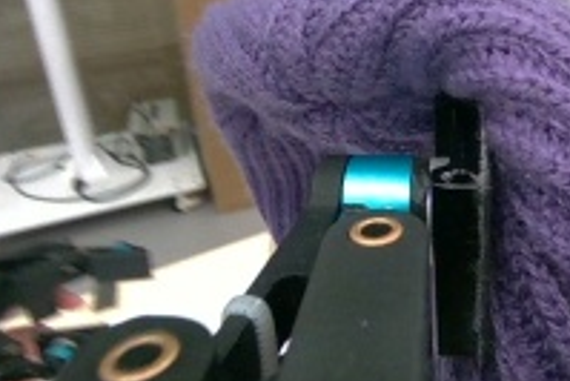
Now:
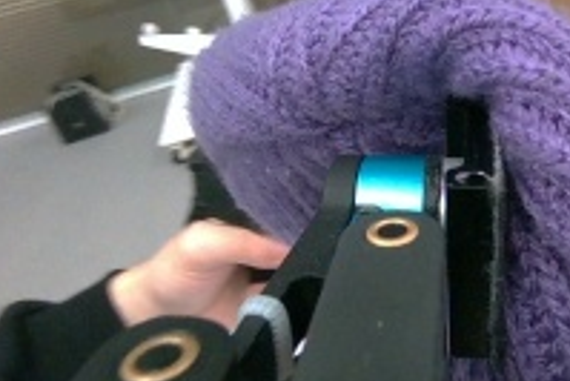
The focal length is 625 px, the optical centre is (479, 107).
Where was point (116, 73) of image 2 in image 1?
out of view
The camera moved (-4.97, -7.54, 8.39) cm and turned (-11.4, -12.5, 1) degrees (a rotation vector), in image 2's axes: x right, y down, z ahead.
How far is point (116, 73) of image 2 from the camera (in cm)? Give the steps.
Match in image 1: out of view, so can't triangulate
Depth ≈ 225.9 cm
